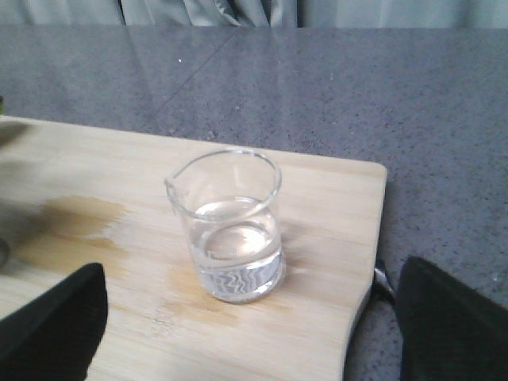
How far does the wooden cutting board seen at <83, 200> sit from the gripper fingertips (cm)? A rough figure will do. 19 centimetres
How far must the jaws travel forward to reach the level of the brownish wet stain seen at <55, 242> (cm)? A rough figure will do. 11 centimetres
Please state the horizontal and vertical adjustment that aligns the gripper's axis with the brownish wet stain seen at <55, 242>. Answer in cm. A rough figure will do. left 12 centimetres, down 4 centimetres
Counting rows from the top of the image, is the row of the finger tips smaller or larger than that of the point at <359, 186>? larger
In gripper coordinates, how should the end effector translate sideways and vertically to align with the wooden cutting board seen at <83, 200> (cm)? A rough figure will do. left 11 centimetres, down 3 centimetres
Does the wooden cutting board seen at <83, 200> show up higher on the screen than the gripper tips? yes
